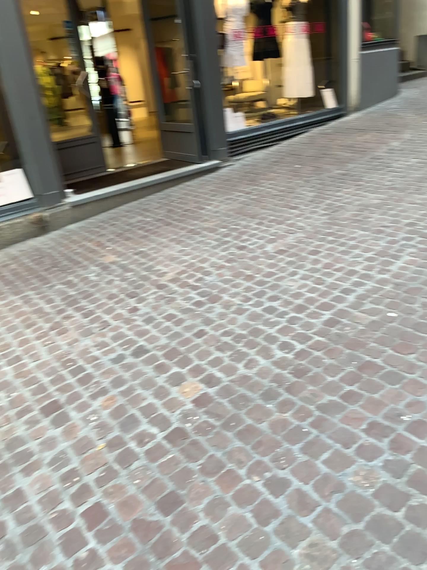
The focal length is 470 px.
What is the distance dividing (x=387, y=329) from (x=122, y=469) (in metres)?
1.46

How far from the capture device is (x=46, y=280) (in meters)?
3.84

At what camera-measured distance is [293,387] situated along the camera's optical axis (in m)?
2.19

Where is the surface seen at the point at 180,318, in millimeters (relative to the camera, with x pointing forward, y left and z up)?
(2941, 201, -245)

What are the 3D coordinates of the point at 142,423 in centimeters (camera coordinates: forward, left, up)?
(215, 32, -65)

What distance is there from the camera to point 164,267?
368 centimetres

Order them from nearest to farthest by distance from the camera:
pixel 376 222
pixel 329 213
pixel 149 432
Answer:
pixel 149 432
pixel 376 222
pixel 329 213

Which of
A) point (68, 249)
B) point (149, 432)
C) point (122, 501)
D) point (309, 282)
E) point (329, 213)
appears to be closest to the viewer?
point (122, 501)

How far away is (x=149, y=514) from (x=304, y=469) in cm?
59

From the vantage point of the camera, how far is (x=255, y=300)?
2971 millimetres

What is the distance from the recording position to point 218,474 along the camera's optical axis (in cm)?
181

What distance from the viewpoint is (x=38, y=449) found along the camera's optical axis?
2.10 m

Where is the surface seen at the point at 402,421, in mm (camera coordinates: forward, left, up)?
(1862, -746, -557)

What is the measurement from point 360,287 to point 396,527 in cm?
160

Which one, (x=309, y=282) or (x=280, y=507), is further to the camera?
(x=309, y=282)

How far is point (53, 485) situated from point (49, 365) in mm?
933

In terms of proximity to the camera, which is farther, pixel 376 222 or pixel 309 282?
pixel 376 222

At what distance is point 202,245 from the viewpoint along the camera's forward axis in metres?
3.96

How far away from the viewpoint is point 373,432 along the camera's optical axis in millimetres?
1849

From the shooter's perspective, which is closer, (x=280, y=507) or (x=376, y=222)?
(x=280, y=507)

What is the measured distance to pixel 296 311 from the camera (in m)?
2.77

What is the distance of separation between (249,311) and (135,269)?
4.05 ft

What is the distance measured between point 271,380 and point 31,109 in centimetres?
356
